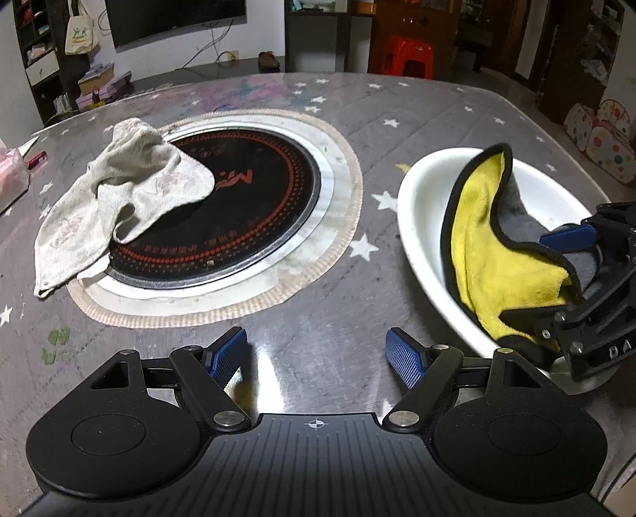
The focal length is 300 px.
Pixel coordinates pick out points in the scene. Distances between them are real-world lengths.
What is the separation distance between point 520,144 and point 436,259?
13.08 inches

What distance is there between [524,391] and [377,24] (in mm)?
2382

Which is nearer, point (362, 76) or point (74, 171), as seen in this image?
point (74, 171)

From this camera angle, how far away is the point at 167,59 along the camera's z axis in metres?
1.675

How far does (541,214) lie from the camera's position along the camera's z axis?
231mm

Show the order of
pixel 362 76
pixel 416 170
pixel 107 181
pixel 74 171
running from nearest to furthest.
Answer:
pixel 416 170 < pixel 107 181 < pixel 74 171 < pixel 362 76

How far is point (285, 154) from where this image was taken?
29.7 cm

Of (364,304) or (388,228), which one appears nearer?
(364,304)

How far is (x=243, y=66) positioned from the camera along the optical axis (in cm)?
167.0

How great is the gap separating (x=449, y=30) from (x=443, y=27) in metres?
0.070

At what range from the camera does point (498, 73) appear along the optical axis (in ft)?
10.907

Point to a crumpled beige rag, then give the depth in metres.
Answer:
[119, 191], 0.235 metres

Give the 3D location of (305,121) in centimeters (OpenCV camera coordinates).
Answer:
(-1.4, -17.2, 34.0)

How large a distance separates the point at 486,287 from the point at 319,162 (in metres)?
0.196

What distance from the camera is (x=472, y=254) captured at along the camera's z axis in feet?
0.615

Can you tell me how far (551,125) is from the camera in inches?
91.04

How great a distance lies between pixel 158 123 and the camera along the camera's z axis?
0.356 m

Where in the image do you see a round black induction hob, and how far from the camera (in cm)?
[223,210], 24.3 cm

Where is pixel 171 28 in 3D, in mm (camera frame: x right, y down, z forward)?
(-1052, -1686, 1463)
